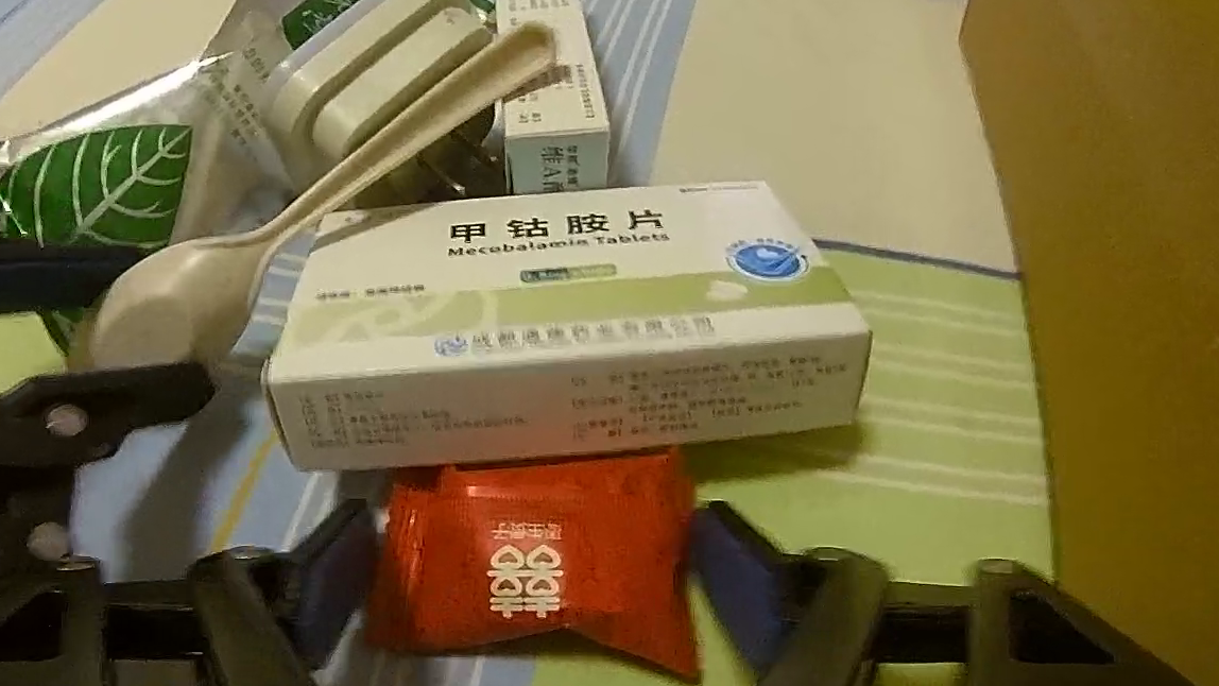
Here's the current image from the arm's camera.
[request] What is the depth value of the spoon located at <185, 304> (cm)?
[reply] 17.0 centimetres
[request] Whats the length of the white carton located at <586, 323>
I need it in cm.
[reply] 11.7 centimetres
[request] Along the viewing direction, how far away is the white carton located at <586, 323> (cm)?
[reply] 15.3 centimetres
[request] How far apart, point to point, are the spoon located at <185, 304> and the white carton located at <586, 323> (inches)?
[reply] 3.6 inches
